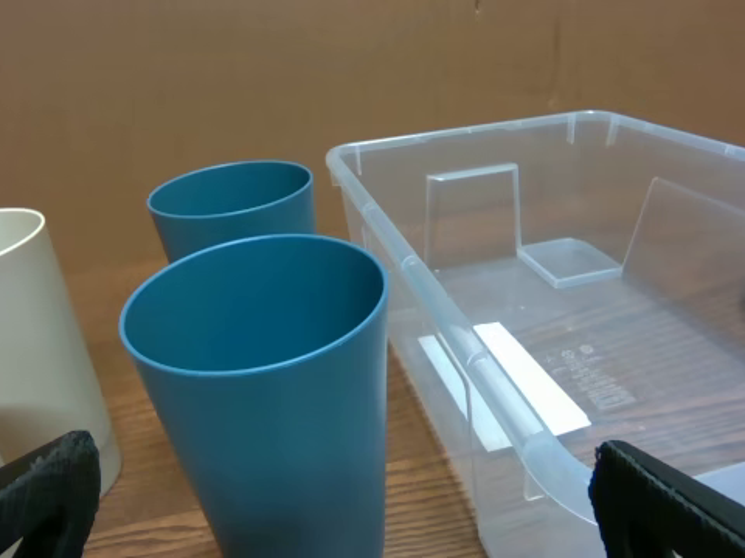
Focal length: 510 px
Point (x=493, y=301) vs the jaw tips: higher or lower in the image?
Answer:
higher
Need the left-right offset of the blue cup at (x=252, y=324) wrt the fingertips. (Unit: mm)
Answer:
left: 43 mm
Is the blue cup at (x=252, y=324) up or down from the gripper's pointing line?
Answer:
down
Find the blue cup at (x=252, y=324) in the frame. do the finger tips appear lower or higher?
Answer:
lower
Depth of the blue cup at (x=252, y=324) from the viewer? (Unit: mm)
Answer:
roughly 221 mm
